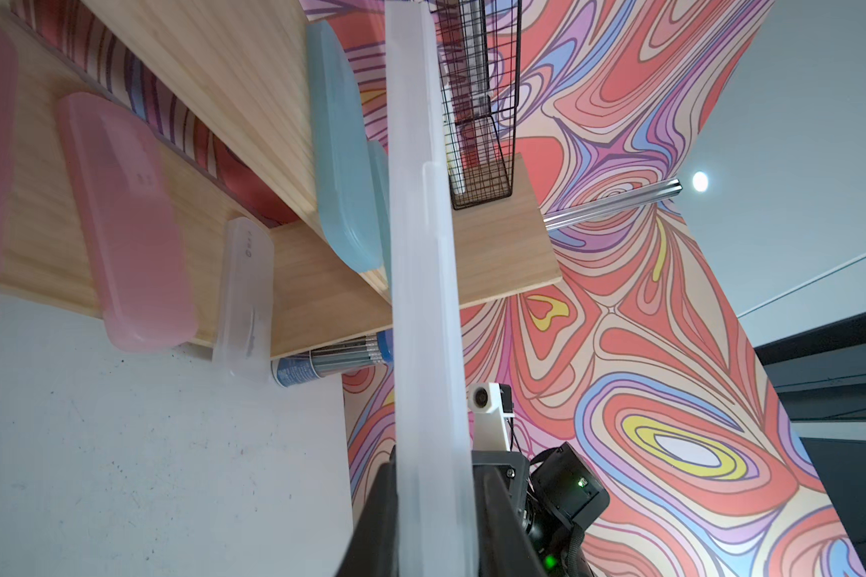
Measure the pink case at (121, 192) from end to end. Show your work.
True size ≈ 21.7 cm
Endpoints: (100, 97), (158, 349)
Apparent size = √((158 − 100)² + (349 − 97)²) = 259 px
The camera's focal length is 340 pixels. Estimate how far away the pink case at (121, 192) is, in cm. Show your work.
Distance from the camera = focal length × true size / apparent size = 340 × 21.7 / 259 = 28.5 cm
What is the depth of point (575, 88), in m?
0.59
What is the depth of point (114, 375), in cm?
33.5
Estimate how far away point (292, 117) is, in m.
0.22
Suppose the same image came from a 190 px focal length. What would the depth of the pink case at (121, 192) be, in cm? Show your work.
Distance from the camera = focal length × true size / apparent size = 190 × 21.7 / 259 = 15.9 cm
